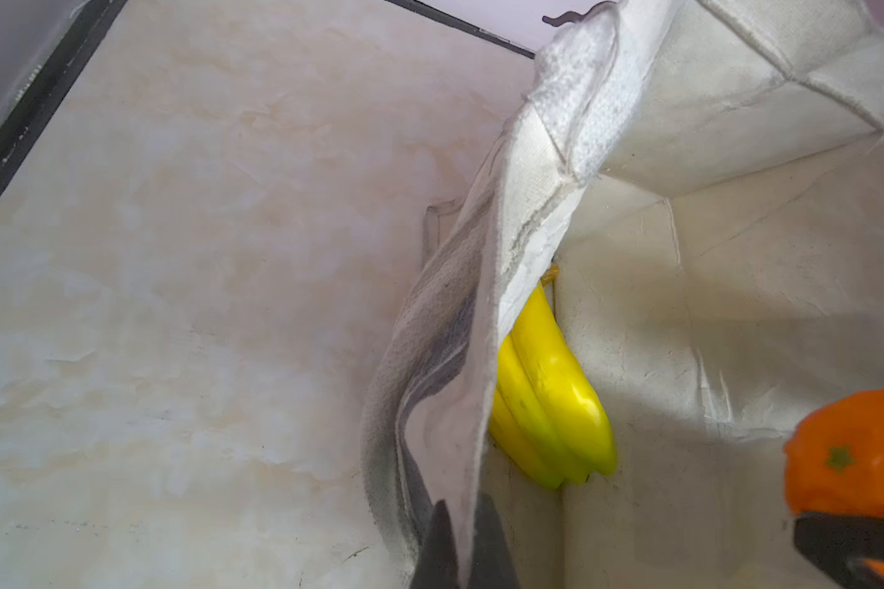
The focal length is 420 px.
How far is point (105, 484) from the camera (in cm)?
26.4
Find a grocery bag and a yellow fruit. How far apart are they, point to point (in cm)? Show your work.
Grocery bag: at (736, 157), depth: about 26.6 cm
Yellow fruit: at (568, 397), depth: about 29.0 cm
Difference across the image: about 17.7 cm
Depth difference = 29.0 - 26.6 = 2.4 cm
Total distance = sqrt(difference across the image^2 + depth difference^2) = sqrt(17.7^2 + 2.4^2) = 17.9 cm
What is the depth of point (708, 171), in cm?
28.4
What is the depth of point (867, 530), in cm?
13.8
